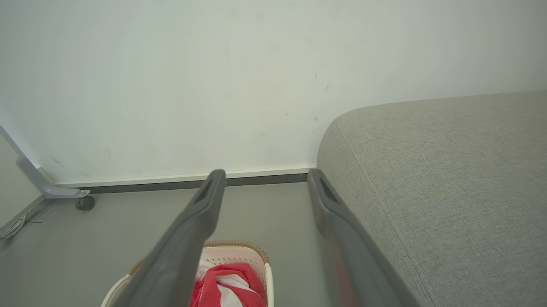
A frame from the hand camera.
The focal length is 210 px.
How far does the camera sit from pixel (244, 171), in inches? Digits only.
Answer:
30.6
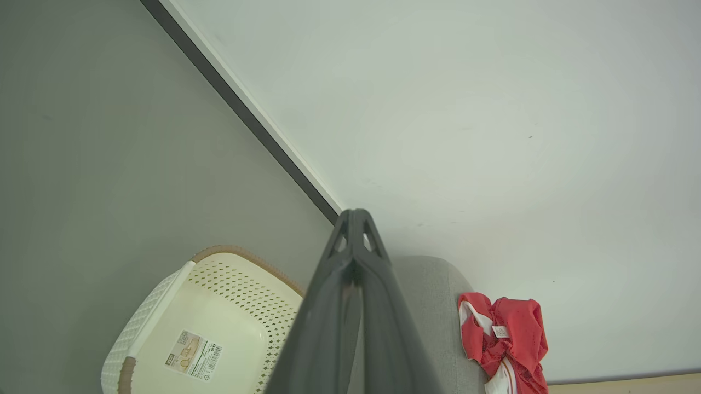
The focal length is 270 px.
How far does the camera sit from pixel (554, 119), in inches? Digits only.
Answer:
21.7
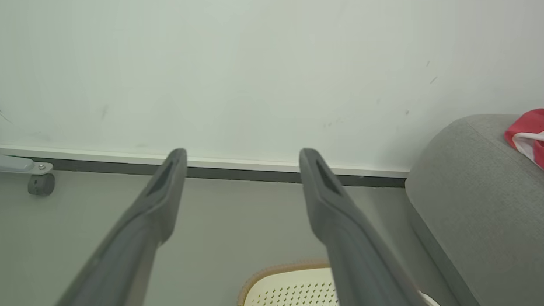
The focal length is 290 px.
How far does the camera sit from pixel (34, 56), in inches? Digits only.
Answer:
21.6
